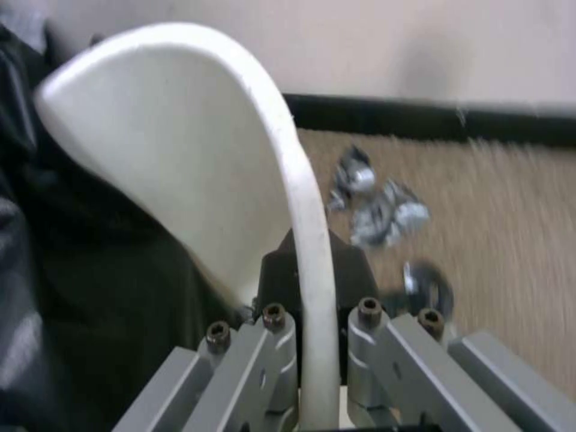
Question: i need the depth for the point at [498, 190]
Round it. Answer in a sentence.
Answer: Relative to the camera, the point at [498, 190] sits at a depth of 14in.

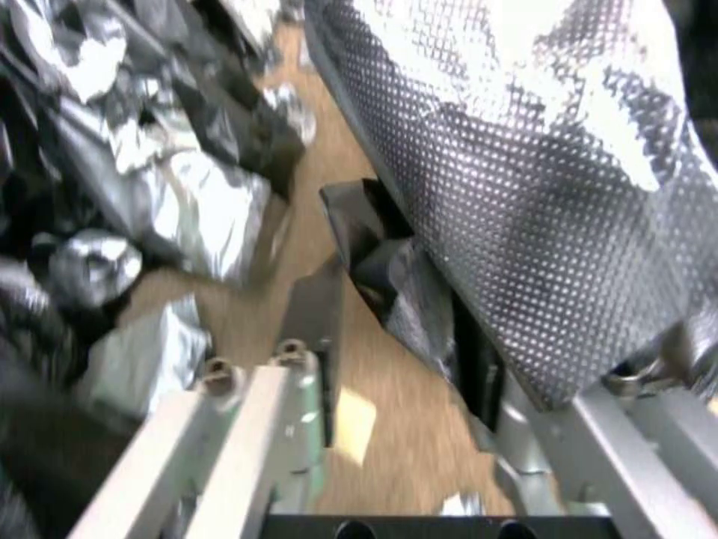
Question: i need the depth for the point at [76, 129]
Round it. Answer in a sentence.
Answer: Relative to the camera, the point at [76, 129] sits at a depth of 9in.

